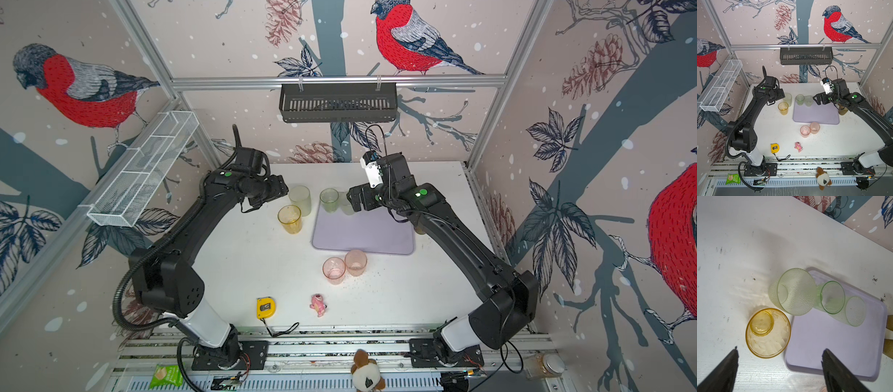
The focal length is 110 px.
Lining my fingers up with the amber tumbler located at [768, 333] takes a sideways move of 2.8 centimeters to the left.
